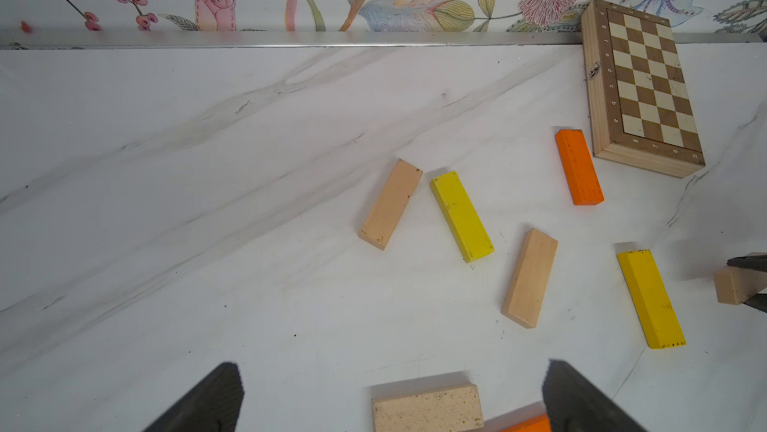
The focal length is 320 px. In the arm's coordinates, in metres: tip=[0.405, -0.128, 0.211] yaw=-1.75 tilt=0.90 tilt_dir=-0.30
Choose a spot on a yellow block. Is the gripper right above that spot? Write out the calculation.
Yellow block: pixel (659, 319)
Spot straight below the gripper: (363, 365)
Offset right in the image ≈ 0.284 m
Offset up in the image ≈ 0.034 m
Image right, in the arm's axes = (cos(yaw), sin(yaw)) = (cos(-1.75), sin(-1.75)) = (-0.178, -0.984)
Image up, in the arm's axes = (-sin(yaw), cos(yaw)) = (0.984, -0.178)
Move = offset right * image right + offset up * image up = 0.284 * (-0.178, -0.984) + 0.034 * (0.984, -0.178) = (-0.017, -0.286) m
New position = tip + move = (0.405, -0.128) + (-0.017, -0.286) = (0.388, -0.414) m
Distance to move = sqrt((-0.017)^2 + (-0.286)^2) = 0.287 m
Lined up (within 0.02 m)? 0.287 >= 0.02, so no
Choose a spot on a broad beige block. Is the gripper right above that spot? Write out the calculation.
Broad beige block: pixel (526, 292)
Spot straight below the gripper: (363, 365)
Offset right in the image ≈ 0.152 m
Offset up in the image ≈ 0.057 m
Image right, in the arm's axes = (cos(yaw), sin(yaw)) = (cos(-1.75), sin(-1.75)) = (-0.178, -0.984)
Image up, in the arm's axes = (-sin(yaw), cos(yaw)) = (0.984, -0.178)
Move = offset right * image right + offset up * image up = 0.152 * (-0.178, -0.984) + 0.057 * (0.984, -0.178) = (0.029, -0.160) m
New position = tip + move = (0.405, -0.128) + (0.029, -0.160) = (0.434, -0.288) m
Distance to move = sqrt(0.029^2 + (-0.160)^2) = 0.163 m
Lined up (within 0.02 m)? 0.163 >= 0.02, so no
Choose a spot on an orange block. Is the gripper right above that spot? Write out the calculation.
Orange block: pixel (586, 191)
Spot straight below the gripper: (363, 365)
Offset right in the image ≈ 0.242 m
Offset up in the image ≈ 0.162 m
Image right, in the arm's axes = (cos(yaw), sin(yaw)) = (cos(-1.75), sin(-1.75)) = (-0.178, -0.984)
Image up, in the arm's axes = (-sin(yaw), cos(yaw)) = (0.984, -0.178)
Move = offset right * image right + offset up * image up = 0.242 * (-0.178, -0.984) + 0.162 * (0.984, -0.178) = (0.116, -0.267) m
New position = tip + move = (0.405, -0.128) + (0.116, -0.267) = (0.521, -0.395) m
Distance to move = sqrt(0.116^2 + (-0.267)^2) = 0.291 m
Lined up (within 0.02 m)? 0.291 >= 0.02, so no
